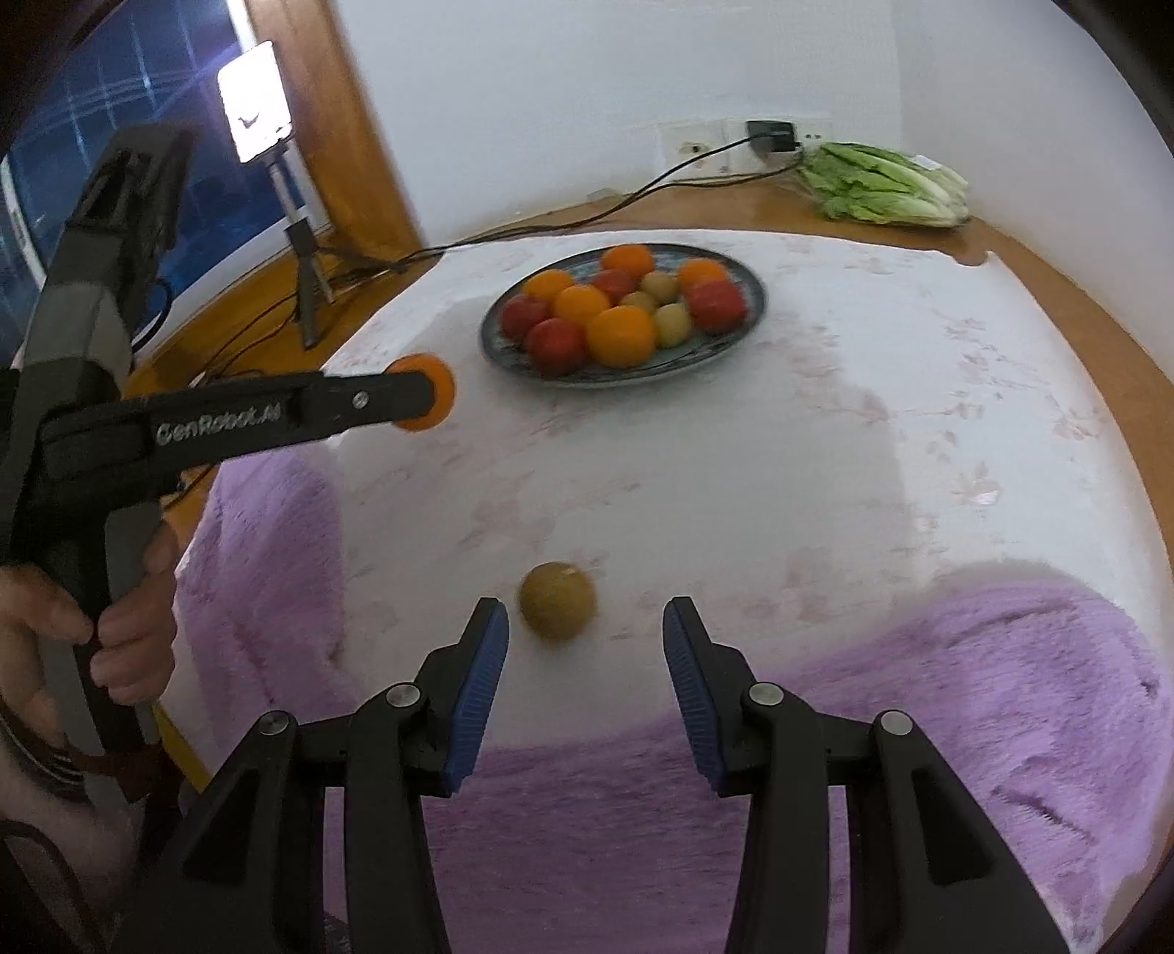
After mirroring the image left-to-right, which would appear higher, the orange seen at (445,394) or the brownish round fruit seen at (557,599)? the orange
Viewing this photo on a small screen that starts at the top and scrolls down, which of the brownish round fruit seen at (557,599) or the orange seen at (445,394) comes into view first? the orange
